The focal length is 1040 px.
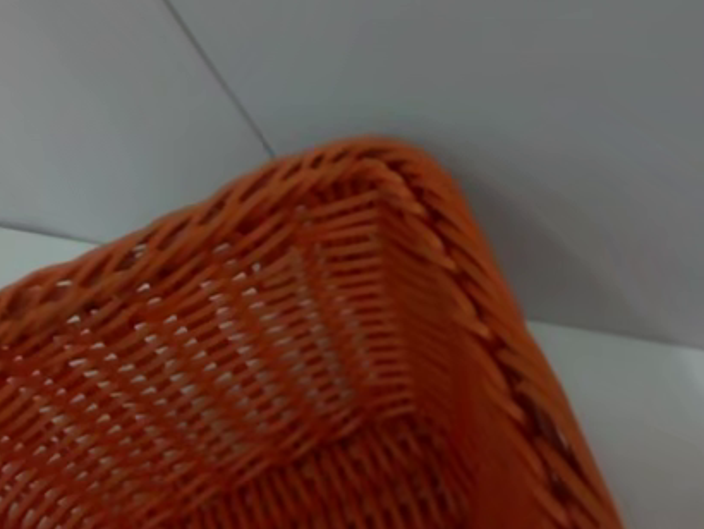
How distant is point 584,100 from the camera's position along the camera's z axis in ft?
0.773

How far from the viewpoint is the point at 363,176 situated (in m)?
0.278

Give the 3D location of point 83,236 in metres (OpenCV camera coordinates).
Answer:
(-0.124, -0.013, 0.486)

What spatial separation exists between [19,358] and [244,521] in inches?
3.61

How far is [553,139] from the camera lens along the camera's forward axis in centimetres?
25.3

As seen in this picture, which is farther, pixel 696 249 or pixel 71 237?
pixel 71 237

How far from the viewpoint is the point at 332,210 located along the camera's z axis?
29.0cm

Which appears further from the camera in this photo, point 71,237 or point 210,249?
point 71,237

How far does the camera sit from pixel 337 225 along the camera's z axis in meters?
0.294

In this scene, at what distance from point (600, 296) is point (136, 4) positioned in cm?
15.7

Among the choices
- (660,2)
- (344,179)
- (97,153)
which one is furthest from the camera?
(97,153)

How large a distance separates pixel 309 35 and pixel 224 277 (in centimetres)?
8.0

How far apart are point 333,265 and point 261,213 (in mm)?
29

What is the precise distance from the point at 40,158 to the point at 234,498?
0.164 meters

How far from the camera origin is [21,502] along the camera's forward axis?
0.337 m

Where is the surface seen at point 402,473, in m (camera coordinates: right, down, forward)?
(0.016, 0.067, 0.331)

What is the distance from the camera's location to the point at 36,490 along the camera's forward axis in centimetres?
33.9

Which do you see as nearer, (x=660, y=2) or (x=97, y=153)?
(x=660, y=2)

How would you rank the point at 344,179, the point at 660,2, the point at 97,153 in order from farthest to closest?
the point at 97,153, the point at 344,179, the point at 660,2

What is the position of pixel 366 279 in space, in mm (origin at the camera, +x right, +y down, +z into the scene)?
(4, 4, 306)

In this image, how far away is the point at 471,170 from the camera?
0.929ft

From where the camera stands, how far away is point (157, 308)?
311 millimetres

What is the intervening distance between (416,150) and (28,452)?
6.34 inches
